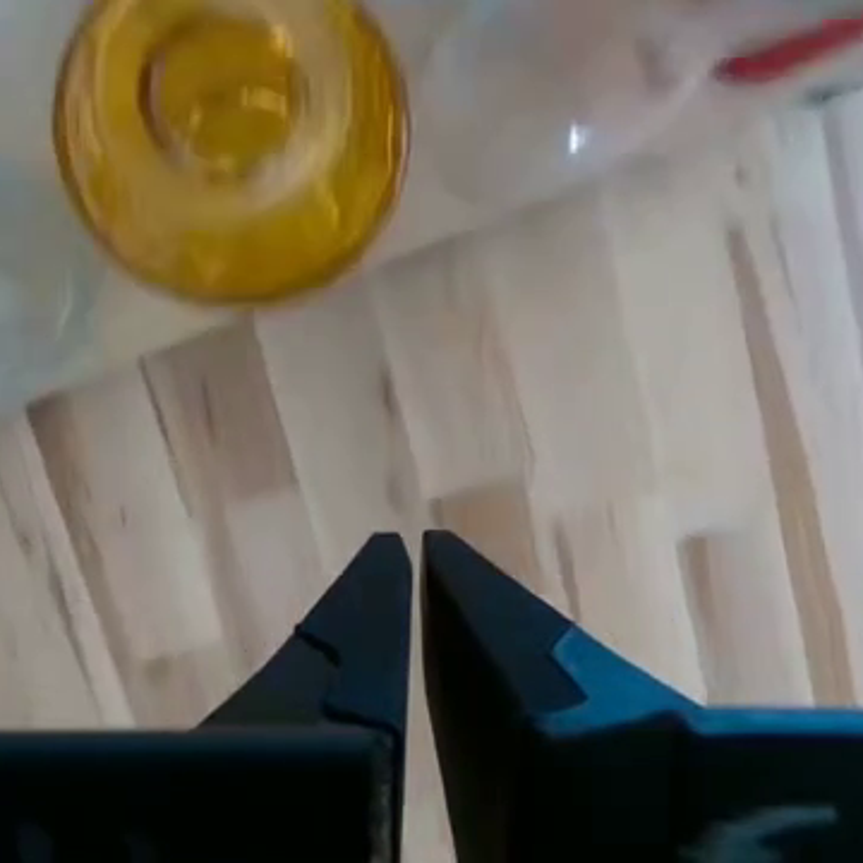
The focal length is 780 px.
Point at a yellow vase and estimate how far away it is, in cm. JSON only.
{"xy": [231, 123], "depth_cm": 13.7}
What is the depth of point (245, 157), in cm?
13.8
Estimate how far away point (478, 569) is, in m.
0.091
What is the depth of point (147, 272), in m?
0.158
